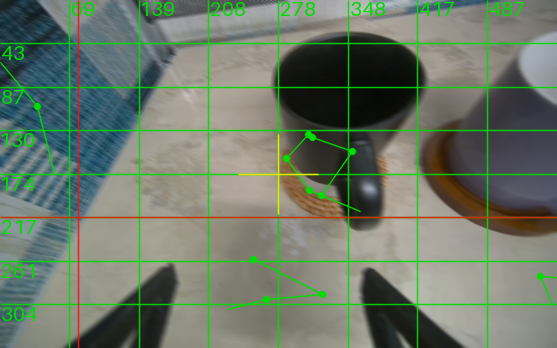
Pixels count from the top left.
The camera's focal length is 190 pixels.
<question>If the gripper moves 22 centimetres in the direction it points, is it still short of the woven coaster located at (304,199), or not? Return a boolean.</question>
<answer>False</answer>
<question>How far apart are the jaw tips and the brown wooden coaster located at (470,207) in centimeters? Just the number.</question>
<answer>17.8</answer>
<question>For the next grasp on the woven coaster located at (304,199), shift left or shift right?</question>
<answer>right</answer>
